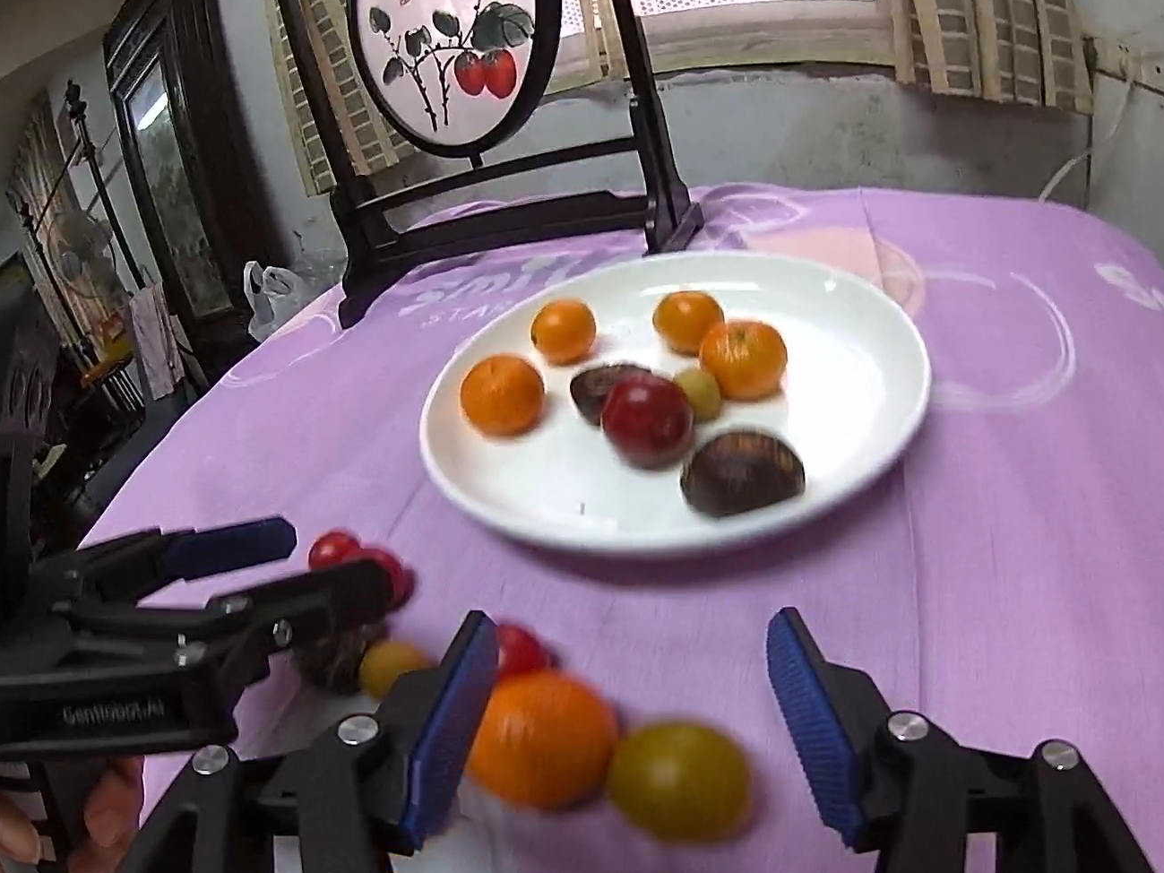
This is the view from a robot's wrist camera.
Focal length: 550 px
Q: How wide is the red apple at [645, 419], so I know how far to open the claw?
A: 0.038 m
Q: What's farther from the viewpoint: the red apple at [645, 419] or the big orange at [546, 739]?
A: the red apple
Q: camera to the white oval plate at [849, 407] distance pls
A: 0.244 m
